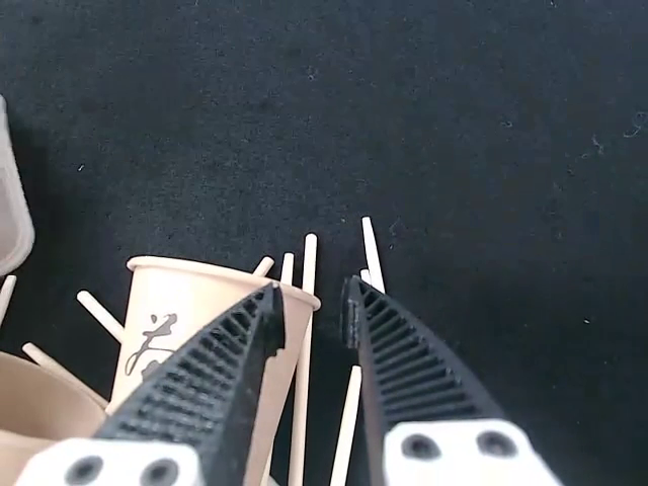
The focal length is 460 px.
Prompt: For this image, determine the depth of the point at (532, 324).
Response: Depth: 207 millimeters.

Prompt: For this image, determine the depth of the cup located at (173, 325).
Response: Depth: 155 millimeters.

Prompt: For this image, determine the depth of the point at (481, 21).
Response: Depth: 286 millimeters.

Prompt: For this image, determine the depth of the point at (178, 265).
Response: Depth: 160 millimeters.

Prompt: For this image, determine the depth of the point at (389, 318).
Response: Depth: 118 millimeters.

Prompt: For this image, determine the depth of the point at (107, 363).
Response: Depth: 216 millimeters.

